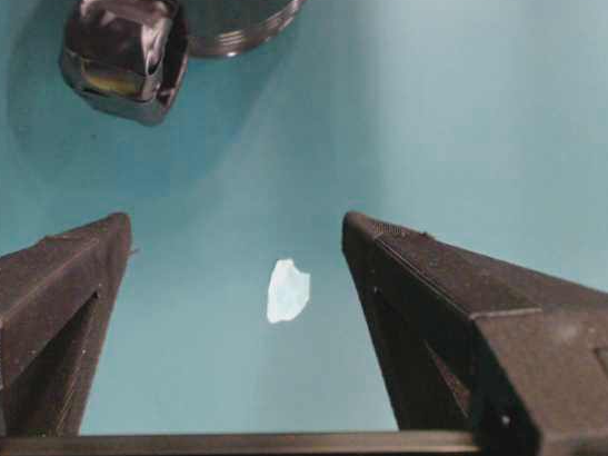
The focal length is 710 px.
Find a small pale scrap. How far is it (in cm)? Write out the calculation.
Position in the image: (288, 290)
Opposite edges: (288, 258), (288, 321)
Span in pixels = 321 − 258 = 63 px
Physical span ≈ 1.8 cm
Distance from the camera = focal length × physical span ÷ span in pixels = 710 × 1.8 ÷ 63 = 20.3 cm
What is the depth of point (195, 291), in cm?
20.4
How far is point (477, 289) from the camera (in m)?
0.106
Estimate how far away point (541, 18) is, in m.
0.207
